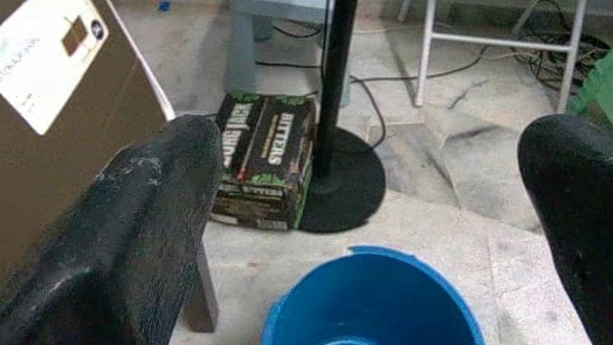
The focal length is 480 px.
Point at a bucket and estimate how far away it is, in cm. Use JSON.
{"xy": [370, 328], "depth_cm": 76.4}
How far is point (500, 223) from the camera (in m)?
0.995
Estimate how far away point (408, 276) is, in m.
0.664
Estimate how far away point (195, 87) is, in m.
1.162
